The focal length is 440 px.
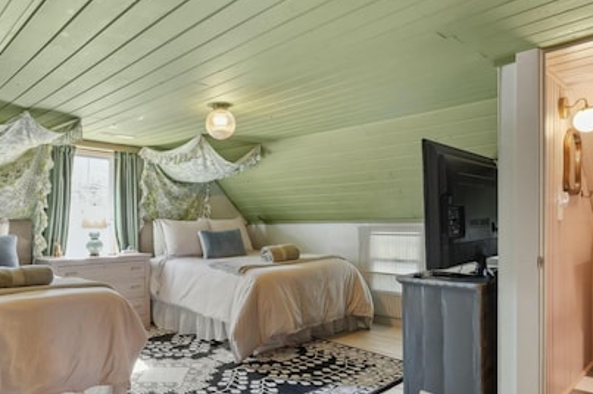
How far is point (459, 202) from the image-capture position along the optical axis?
256 centimetres

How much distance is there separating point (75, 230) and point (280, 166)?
7.50ft

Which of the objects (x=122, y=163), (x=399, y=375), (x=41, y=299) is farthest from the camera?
(x=122, y=163)

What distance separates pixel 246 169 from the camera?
191 inches

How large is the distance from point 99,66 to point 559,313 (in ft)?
9.62

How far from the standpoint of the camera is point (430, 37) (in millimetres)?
2172

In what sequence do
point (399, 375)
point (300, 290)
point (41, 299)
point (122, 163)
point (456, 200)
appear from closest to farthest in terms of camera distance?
point (41, 299)
point (456, 200)
point (399, 375)
point (300, 290)
point (122, 163)

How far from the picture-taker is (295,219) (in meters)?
5.57

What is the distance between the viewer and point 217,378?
9.40 ft

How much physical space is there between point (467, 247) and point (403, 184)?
66.9 inches

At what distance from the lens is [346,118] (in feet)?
12.0

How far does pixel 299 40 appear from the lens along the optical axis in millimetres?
2115

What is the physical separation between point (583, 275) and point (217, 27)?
9.62 ft

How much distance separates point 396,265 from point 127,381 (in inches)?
119

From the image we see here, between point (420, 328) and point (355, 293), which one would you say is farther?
point (355, 293)

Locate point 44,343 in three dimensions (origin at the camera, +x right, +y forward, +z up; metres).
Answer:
(-1.31, 2.09, -0.76)

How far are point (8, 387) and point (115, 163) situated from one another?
10.2 ft

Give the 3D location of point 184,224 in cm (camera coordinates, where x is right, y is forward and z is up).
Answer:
(-129, 483, -31)

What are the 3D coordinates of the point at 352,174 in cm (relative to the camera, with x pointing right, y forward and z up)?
(53, 447, 22)

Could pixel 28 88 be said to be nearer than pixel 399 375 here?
Yes

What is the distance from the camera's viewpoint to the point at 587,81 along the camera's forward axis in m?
3.01

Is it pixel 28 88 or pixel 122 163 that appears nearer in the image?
pixel 28 88

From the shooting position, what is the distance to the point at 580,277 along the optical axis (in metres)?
3.12
